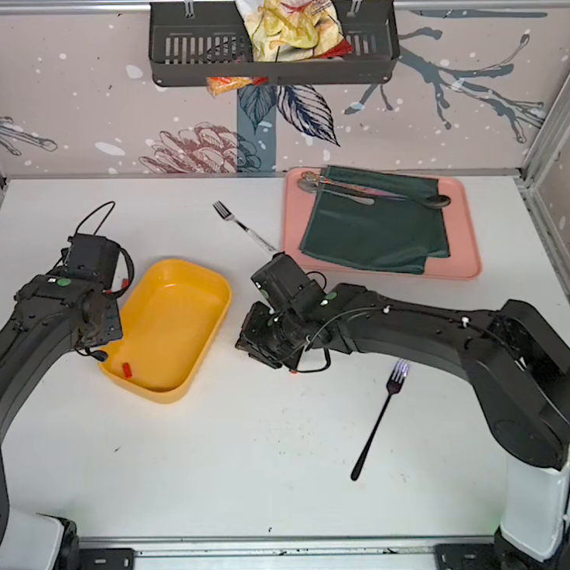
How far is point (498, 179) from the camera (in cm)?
123.5
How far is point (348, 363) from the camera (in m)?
0.952
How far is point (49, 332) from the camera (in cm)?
57.0
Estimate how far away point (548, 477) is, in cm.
54.8
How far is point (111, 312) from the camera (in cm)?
81.5
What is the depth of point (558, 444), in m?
0.489
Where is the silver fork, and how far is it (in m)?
(220, 209), 1.166 m
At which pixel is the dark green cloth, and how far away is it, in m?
(397, 237), 1.124 m
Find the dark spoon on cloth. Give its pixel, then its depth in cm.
(343, 189), 120.9 cm
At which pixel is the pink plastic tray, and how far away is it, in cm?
(462, 225), 113.3 cm
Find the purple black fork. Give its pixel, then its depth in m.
(402, 371), 0.929 m
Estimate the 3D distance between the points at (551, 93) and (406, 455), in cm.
78.3
